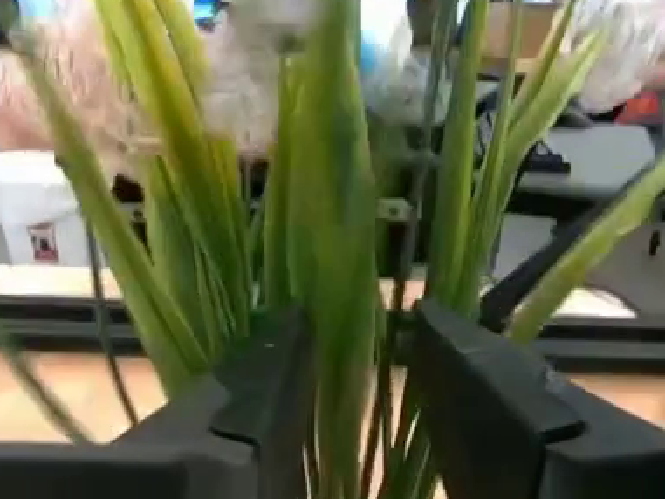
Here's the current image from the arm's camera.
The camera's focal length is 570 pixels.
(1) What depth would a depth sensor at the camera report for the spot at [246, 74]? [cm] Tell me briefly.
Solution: 10.8 centimetres, roughly.
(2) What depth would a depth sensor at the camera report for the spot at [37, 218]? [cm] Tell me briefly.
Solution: 206.6 centimetres, roughly.
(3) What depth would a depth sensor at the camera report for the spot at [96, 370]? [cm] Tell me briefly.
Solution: 48.1 centimetres, roughly.
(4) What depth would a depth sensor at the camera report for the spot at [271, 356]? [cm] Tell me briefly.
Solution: 7.9 centimetres, roughly.
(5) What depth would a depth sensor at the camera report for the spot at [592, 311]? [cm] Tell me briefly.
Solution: 57.1 centimetres, roughly.
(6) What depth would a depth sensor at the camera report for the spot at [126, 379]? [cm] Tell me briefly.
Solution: 46.9 centimetres, roughly.
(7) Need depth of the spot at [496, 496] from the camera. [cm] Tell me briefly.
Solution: Depth: 7.3 centimetres.
